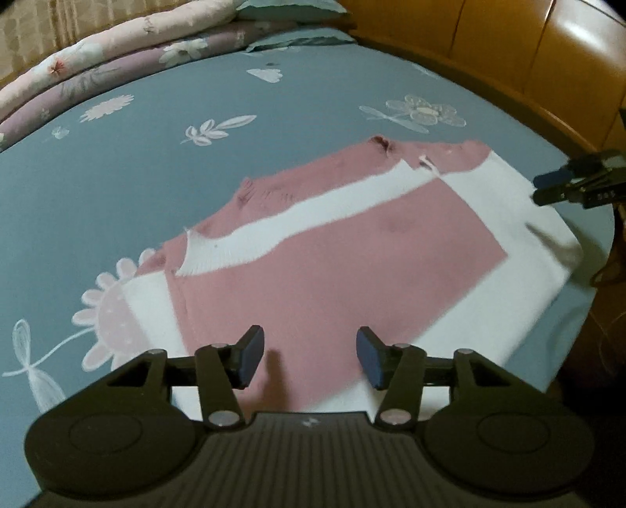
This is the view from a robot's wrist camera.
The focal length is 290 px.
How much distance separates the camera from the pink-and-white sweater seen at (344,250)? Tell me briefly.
About 24 cm.
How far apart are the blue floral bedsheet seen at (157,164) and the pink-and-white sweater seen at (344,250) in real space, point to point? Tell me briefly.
Roughly 29 cm in a straight line.
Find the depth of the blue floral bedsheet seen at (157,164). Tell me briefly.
Looks like 34 cm.
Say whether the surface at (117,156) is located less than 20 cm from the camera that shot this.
no
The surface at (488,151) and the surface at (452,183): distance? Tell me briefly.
Roughly 14 cm.
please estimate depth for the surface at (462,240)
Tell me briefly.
It's about 26 cm away.
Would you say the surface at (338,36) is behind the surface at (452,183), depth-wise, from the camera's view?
yes
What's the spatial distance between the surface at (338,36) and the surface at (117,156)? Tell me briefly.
My estimate is 96 cm.
